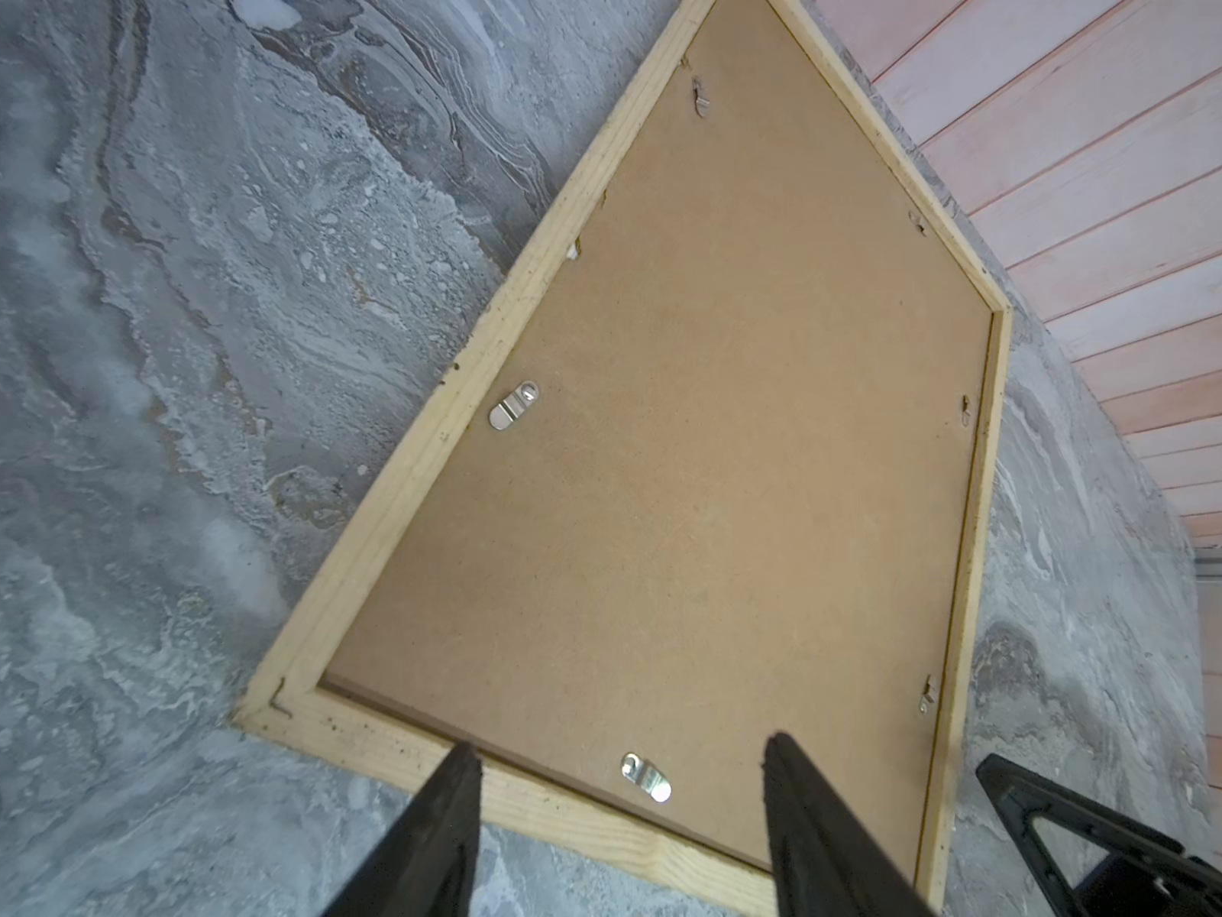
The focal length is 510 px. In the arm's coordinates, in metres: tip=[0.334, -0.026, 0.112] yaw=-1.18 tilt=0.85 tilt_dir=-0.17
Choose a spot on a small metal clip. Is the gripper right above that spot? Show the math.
Small metal clip: at (506, 412)
Going straight down, the gripper lands at: (473, 695)
Offset right in the image: about 0.005 m
Offset up in the image: about 0.091 m
Image right, in the arm's axes = (cos(yaw), sin(yaw)) = (cos(-1.18), sin(-1.18)) = (0.381, -0.925)
Image up, in the arm's axes = (-sin(yaw), cos(yaw)) = (0.925, 0.381)
Move = offset right * image right + offset up * image up = 0.005 * (0.381, -0.925) + 0.091 * (0.925, 0.381) = (0.086, 0.030) m
Target = tip + move = (0.334, -0.026) + (0.086, 0.030) = (0.420, 0.004) m
Length of the move = sqrt(0.086^2 + 0.030^2) = 0.091 m
Lined up (within 0.02 m)? 0.091 >= 0.02, so no
